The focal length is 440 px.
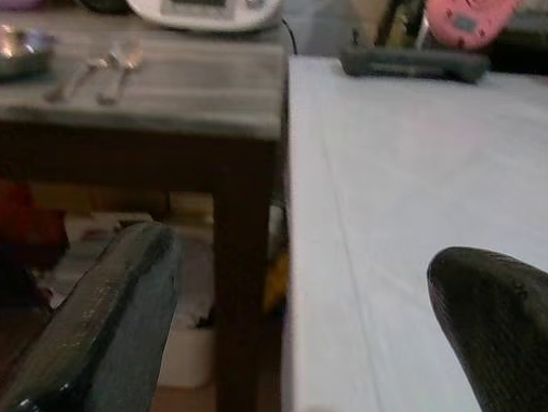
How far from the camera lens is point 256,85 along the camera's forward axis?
1.675ft

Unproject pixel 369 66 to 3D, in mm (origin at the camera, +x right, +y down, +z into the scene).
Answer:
(129, -188, 596)

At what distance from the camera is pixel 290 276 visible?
220mm

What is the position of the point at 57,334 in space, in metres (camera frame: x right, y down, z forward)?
(-0.031, 0.018, 0.062)

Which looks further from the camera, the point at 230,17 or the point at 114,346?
the point at 230,17

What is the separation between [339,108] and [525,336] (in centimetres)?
41.7

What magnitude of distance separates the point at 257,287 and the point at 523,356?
0.487 metres

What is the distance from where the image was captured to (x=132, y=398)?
2.82 inches

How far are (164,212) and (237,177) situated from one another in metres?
0.642

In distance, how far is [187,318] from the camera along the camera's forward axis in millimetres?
847

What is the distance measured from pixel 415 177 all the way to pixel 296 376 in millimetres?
206

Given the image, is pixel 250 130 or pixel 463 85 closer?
pixel 250 130

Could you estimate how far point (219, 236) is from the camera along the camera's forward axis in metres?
0.502

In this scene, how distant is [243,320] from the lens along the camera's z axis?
57.8cm

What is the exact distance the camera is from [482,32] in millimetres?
644

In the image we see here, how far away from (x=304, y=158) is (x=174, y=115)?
0.470 ft

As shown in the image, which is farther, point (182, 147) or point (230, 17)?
point (230, 17)

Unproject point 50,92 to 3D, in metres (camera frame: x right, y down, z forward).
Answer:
(-0.218, -0.111, 0.436)

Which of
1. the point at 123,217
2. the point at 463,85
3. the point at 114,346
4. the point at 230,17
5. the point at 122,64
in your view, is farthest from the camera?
the point at 123,217

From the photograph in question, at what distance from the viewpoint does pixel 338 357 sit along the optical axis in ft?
0.543

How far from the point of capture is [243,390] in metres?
0.654

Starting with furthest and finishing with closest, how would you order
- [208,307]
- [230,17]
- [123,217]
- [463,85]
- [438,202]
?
[123,217] > [208,307] > [230,17] > [463,85] > [438,202]

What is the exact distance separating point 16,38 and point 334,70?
40.3cm
